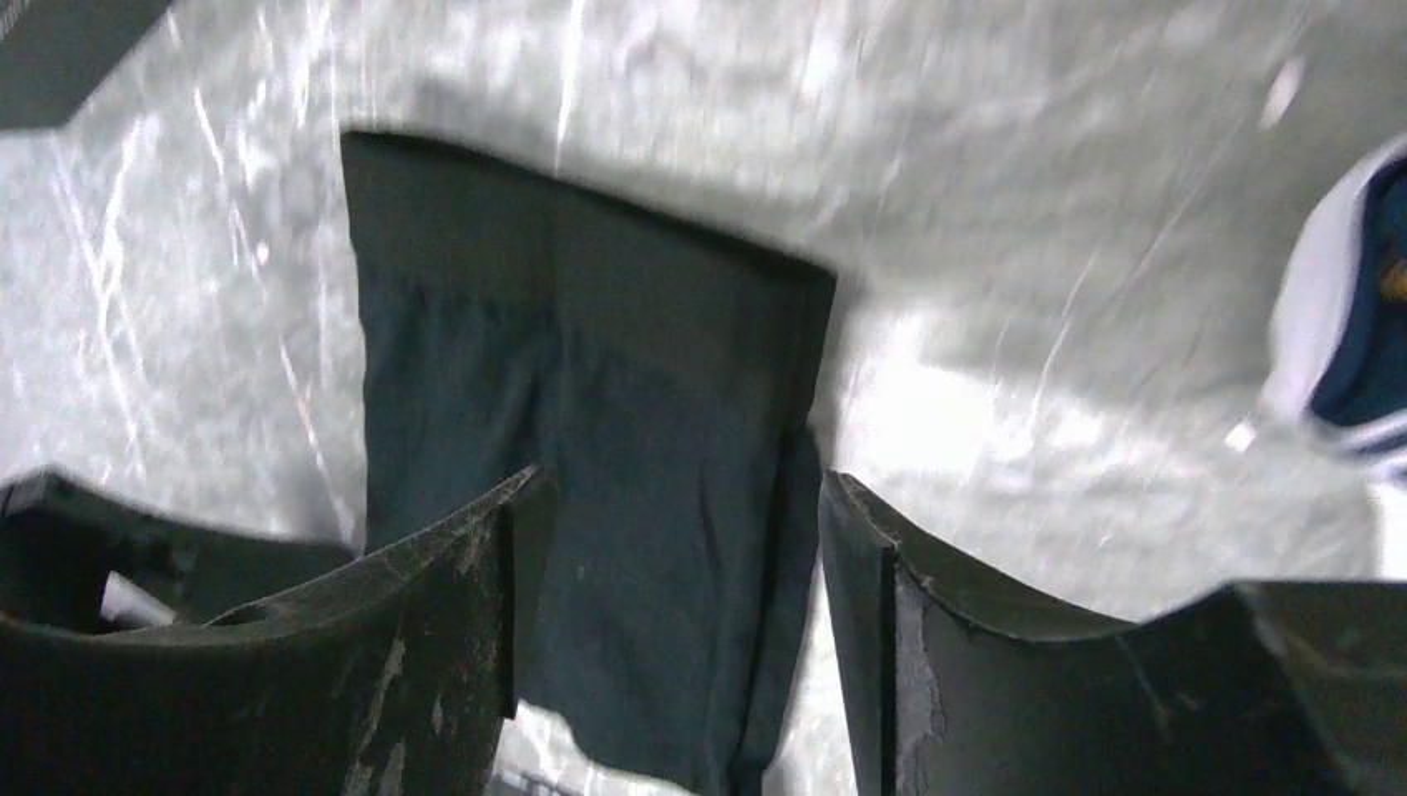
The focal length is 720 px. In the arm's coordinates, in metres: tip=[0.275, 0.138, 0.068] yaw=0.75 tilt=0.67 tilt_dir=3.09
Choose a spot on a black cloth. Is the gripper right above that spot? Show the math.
Black cloth: at (593, 335)
Spot straight below the gripper: (789, 398)
Offset right in the picture ≈ -0.061 m
Offset up in the picture ≈ 0.009 m
Picture right, in the arm's axes = (cos(yaw), sin(yaw)) = (cos(0.75), sin(0.75)) = (0.732, 0.682)
Picture up, in the arm's axes = (-sin(yaw), cos(yaw)) = (-0.682, 0.732)
Move = offset right * picture right + offset up * picture up = -0.061 * (0.732, 0.682) + 0.009 * (-0.682, 0.732) = (-0.051, -0.035) m
Target = tip + move = (0.275, 0.138) + (-0.051, -0.035) = (0.224, 0.103) m
Length of the move = sqrt((-0.051)^2 + (-0.035)^2) = 0.062 m
Lined up (within 0.02 m)? 0.062 >= 0.02, so no
